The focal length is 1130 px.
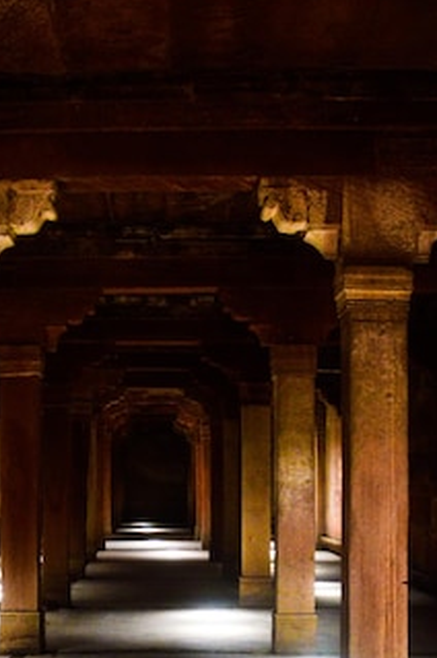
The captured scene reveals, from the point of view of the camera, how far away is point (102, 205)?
32.0ft

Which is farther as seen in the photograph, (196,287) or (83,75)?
(196,287)

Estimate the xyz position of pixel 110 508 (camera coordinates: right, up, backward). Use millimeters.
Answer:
(-3032, -5026, -31291)

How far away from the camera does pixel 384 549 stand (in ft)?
23.4

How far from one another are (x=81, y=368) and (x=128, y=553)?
972cm

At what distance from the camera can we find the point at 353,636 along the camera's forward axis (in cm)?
713

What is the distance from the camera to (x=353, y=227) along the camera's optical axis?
24.0 feet

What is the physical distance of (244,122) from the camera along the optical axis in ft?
22.7

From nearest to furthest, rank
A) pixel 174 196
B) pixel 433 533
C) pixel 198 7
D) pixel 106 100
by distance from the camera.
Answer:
1. pixel 198 7
2. pixel 106 100
3. pixel 174 196
4. pixel 433 533

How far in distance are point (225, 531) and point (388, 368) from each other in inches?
448

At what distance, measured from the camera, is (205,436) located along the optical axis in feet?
87.6

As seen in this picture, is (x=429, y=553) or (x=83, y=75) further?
(x=429, y=553)

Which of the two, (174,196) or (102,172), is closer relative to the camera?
(102,172)

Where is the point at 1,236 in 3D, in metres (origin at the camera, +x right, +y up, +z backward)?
(-1.46, 0.62, -7.59)

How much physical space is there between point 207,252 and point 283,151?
412 cm

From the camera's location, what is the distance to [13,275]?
11404 millimetres

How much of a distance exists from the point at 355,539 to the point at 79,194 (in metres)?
3.87

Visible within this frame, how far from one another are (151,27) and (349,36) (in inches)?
41.7

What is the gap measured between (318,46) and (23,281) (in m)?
5.79

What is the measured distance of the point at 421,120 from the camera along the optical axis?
23.0 feet

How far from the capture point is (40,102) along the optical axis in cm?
682

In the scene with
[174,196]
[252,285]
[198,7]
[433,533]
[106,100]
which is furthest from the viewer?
[433,533]

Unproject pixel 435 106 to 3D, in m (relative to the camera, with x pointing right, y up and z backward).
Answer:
(1.30, 1.33, -6.98)
